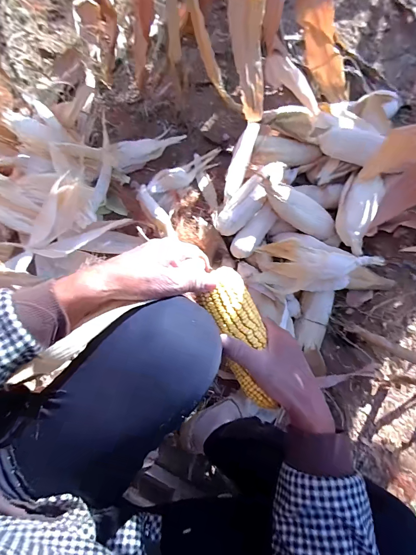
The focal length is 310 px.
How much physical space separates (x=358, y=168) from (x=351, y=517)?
72.6 cm

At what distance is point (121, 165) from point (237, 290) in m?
0.531

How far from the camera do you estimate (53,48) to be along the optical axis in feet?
3.157

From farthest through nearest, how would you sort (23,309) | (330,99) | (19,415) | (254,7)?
(330,99) → (254,7) → (19,415) → (23,309)

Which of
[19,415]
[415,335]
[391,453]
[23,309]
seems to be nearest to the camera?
[23,309]

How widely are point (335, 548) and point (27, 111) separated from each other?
1.038 m

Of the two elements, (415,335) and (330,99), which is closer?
(415,335)

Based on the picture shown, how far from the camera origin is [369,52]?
3.249 feet

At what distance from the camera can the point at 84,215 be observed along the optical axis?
63.1 centimetres

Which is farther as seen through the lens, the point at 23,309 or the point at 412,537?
the point at 412,537

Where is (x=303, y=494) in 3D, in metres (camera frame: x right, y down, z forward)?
(0.090, 0.205, 0.291)

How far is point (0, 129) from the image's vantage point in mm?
723

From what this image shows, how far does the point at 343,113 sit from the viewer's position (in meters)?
0.802

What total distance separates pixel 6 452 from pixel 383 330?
2.306 feet

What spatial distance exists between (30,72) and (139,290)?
1.010 meters

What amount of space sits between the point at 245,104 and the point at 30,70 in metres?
0.712

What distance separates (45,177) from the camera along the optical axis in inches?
26.29

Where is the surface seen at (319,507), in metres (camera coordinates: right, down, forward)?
(0.102, 0.210, 0.282)

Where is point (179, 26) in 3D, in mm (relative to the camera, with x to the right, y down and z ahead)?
(-52, -454, 558)

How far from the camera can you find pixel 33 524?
292 millimetres

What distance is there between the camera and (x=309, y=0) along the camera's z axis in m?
0.717

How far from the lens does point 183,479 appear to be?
0.654 metres

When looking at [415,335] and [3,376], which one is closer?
[3,376]
